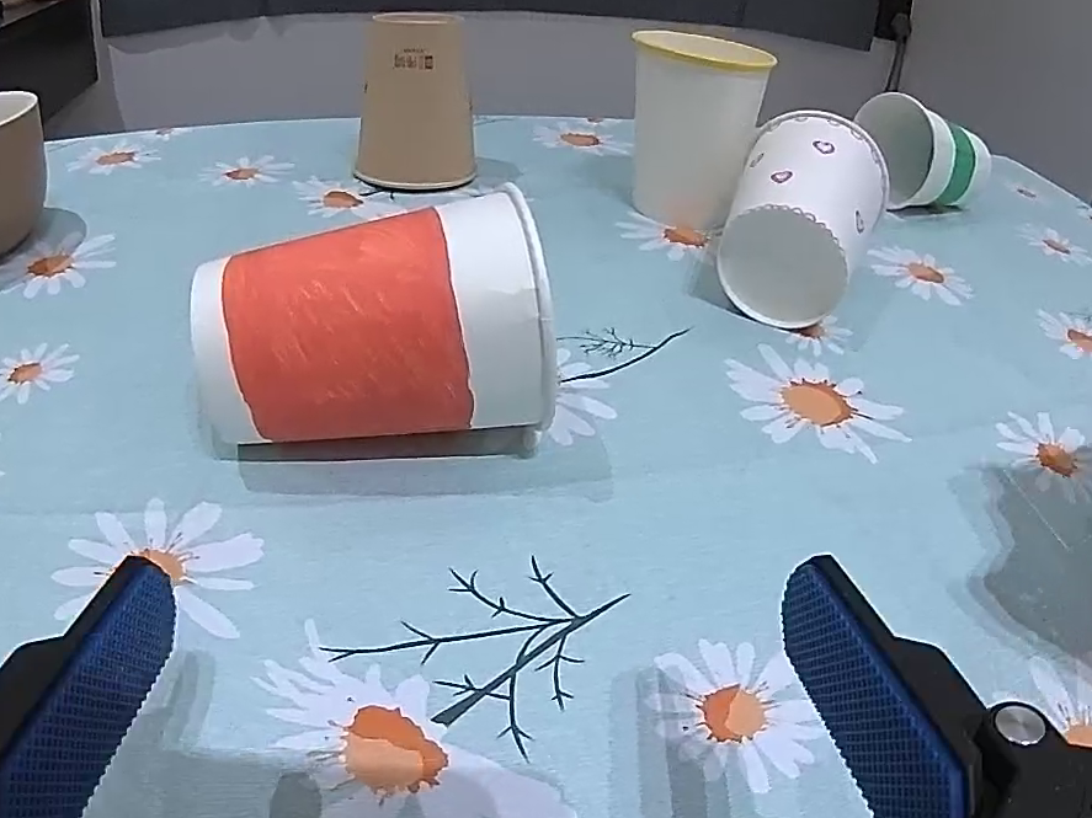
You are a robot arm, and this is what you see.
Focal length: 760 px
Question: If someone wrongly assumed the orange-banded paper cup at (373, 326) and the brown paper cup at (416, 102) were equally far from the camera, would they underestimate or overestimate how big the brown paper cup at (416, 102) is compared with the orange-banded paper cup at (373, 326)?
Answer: underestimate

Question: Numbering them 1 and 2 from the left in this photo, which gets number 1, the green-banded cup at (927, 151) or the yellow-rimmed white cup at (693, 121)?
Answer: the yellow-rimmed white cup

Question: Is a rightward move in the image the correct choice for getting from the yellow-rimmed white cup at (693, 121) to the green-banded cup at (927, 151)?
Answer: yes

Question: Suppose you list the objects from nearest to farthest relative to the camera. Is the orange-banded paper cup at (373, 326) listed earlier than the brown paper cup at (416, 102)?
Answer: yes

